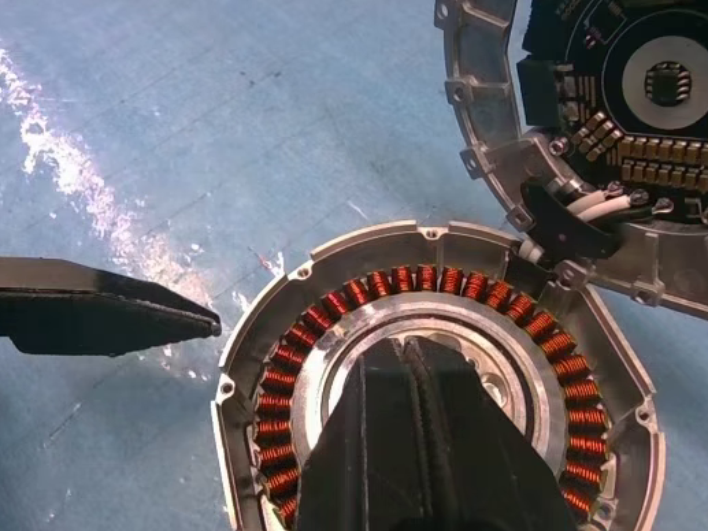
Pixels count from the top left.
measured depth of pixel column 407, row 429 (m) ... 0.070
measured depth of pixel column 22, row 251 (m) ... 0.194
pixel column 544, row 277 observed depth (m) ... 0.134
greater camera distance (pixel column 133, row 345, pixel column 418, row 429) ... pixel column 133, row 345
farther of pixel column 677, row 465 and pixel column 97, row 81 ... pixel column 97, row 81
